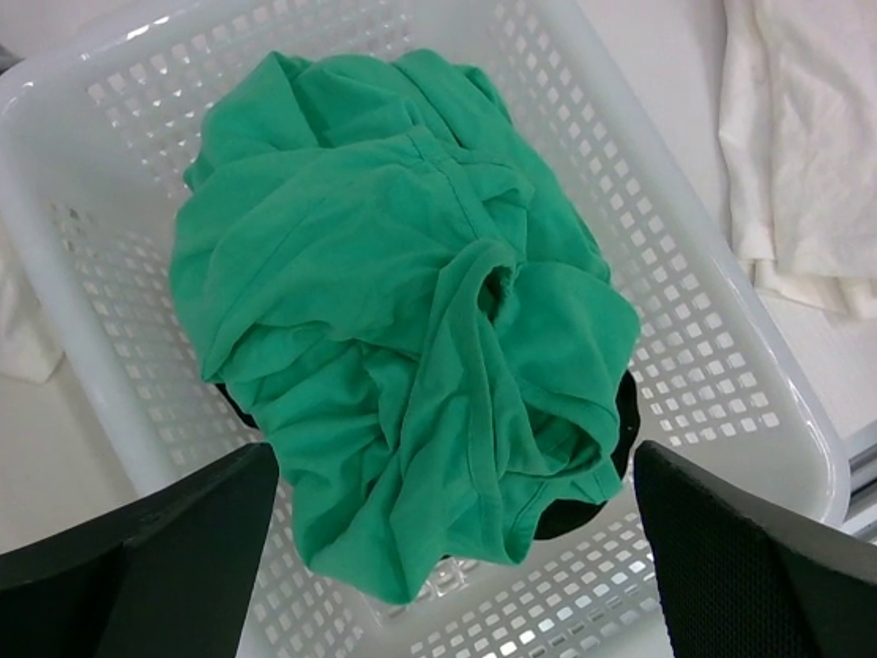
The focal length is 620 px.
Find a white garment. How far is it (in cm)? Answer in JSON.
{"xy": [832, 93], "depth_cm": 35.4}
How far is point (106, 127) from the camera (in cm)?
28.9
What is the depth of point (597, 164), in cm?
30.1
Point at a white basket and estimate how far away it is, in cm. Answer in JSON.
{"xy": [87, 131], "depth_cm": 28.5}
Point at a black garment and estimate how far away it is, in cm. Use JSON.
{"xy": [565, 515], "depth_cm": 30.8}
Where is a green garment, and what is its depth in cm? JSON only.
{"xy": [390, 278], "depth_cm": 22.6}
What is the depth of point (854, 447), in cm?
37.4
